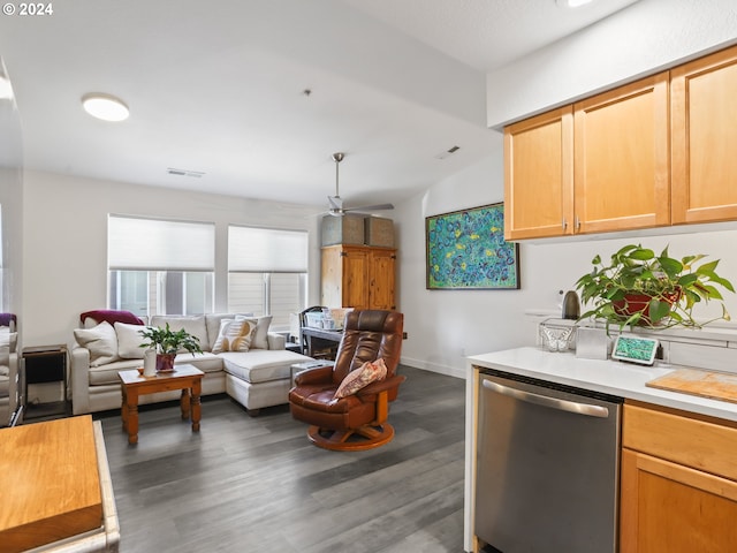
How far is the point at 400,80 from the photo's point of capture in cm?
338

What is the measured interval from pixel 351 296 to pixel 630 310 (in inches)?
177

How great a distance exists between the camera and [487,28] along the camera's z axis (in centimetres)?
225

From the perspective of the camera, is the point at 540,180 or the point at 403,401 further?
the point at 403,401

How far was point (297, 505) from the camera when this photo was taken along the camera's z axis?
2369 mm

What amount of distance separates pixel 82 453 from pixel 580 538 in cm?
171

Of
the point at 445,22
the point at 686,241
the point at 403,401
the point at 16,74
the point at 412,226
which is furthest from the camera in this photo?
the point at 412,226

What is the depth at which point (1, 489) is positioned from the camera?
0.69 meters

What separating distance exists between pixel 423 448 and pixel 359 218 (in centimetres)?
393

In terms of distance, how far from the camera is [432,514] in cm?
229

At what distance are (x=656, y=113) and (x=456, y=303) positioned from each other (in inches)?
163

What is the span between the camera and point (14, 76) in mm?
2822

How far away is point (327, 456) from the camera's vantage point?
9.93 ft

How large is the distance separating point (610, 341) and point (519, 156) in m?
1.12

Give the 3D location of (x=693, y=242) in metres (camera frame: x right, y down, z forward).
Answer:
(2.95, -0.31, 3.60)

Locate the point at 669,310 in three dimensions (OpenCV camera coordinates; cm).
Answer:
(135, 15, 178)

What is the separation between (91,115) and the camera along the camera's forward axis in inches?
134

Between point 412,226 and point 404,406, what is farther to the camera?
point 412,226

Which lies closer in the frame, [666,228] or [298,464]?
[666,228]

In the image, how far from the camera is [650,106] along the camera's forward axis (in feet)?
5.99

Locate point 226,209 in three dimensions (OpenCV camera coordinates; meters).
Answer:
(-2.03, -0.96, 5.67)

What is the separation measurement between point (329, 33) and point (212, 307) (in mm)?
3975

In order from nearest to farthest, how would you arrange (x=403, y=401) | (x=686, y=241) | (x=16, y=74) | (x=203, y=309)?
1. (x=16, y=74)
2. (x=686, y=241)
3. (x=403, y=401)
4. (x=203, y=309)
